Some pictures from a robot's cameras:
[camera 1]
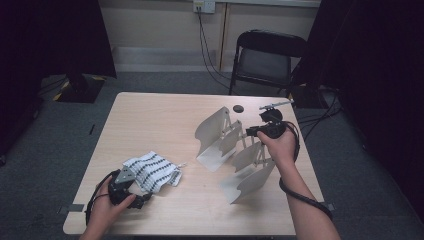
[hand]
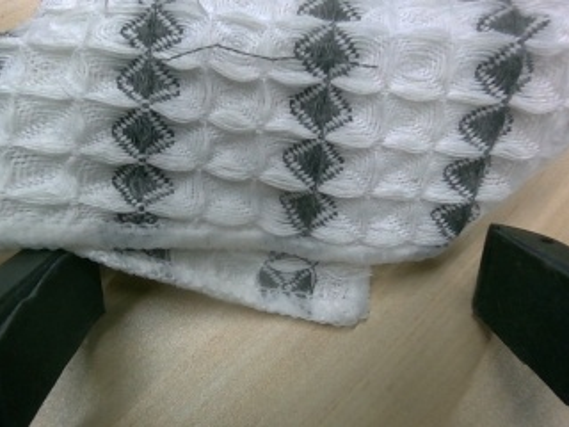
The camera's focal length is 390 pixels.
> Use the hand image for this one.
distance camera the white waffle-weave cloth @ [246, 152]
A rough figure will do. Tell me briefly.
The depth is 71 mm.
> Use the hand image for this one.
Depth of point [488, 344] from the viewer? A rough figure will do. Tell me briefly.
About 100 mm from the camera.
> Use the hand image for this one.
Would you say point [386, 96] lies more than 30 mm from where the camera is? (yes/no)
Yes
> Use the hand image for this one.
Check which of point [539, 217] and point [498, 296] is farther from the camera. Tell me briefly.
Point [539, 217], it's more distant.
